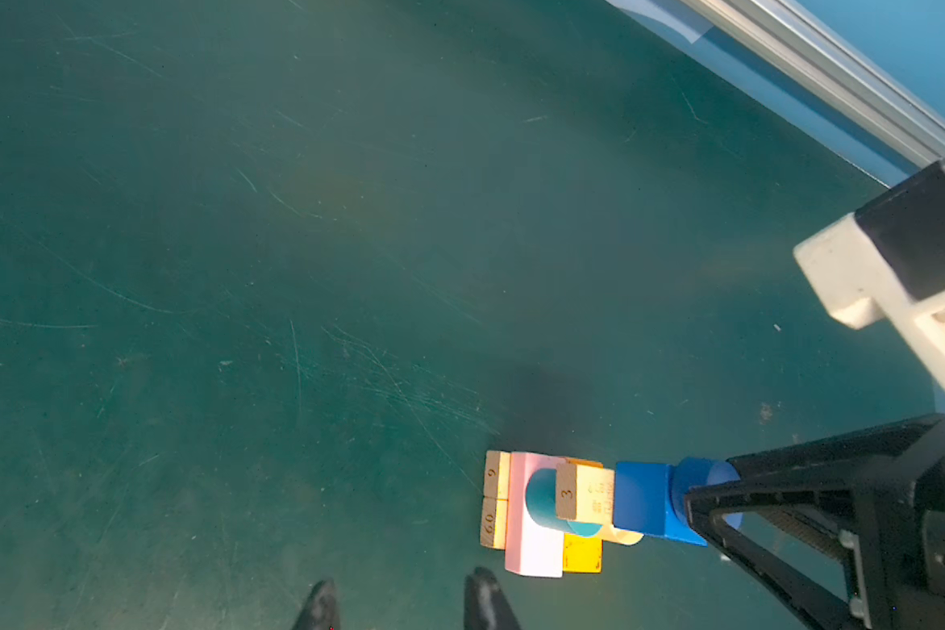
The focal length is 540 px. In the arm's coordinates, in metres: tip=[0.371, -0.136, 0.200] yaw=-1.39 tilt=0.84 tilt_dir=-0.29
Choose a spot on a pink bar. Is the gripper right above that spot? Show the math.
Pink bar: pixel (532, 555)
Where the gripper would land: (217, 490)
Gap right in the picture ≈ 0.161 m
Gap up in the picture ≈ -0.036 m
Picture right, in the arm's axes = (cos(yaw), sin(yaw)) = (cos(-1.39), sin(-1.39)) = (0.180, -0.984)
Picture up, in the arm's axes = (-sin(yaw), cos(yaw)) = (0.984, 0.180)
Move = gap right · picture right + gap up · picture up = 0.161 · (0.180, -0.984) + (-0.036) · (0.984, 0.180) = (-0.006, -0.165) m
New position = tip + move = (0.371, -0.136) + (-0.006, -0.165) = (0.365, -0.301) m
Length of the move = √((-0.006)² + (-0.165)²) = 0.165 m
Lined up (within 0.02 m)? 0.165 ≥ 0.02, so no
